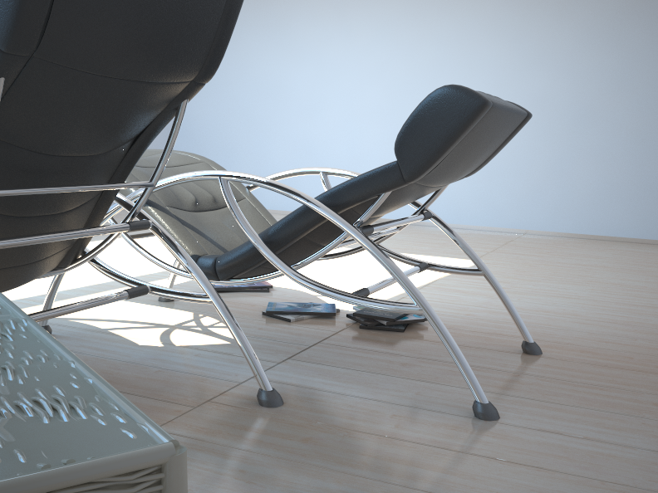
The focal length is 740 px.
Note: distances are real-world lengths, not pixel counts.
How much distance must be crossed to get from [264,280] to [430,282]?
6.31 feet

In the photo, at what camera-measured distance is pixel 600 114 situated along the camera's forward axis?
6.41m

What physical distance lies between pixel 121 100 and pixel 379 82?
5626 millimetres

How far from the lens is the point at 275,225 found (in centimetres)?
242

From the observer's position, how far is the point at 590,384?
2.45 m

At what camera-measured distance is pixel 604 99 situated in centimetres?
638

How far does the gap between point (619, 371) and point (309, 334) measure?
119cm

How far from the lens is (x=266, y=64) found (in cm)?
776

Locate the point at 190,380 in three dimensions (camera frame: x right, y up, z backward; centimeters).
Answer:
(-44, -43, -238)

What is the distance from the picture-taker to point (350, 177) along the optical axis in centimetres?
305

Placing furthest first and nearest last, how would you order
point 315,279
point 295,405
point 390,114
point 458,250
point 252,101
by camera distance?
point 252,101
point 390,114
point 458,250
point 315,279
point 295,405

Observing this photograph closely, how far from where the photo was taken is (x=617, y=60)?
630 centimetres

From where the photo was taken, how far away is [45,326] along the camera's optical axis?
2.83 m

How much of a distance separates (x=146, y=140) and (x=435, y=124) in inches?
33.2

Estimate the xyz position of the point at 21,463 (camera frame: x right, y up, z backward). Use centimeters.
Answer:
(-25, -17, -60)

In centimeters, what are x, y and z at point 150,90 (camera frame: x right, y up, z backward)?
(-46, 40, -192)

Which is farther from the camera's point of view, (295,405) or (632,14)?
(632,14)

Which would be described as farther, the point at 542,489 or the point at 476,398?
the point at 476,398

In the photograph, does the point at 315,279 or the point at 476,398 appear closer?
the point at 476,398

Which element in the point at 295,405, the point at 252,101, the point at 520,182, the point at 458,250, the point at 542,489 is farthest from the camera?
the point at 252,101

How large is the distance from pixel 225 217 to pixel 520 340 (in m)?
1.30

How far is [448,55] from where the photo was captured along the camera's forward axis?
693 centimetres

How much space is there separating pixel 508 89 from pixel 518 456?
538cm
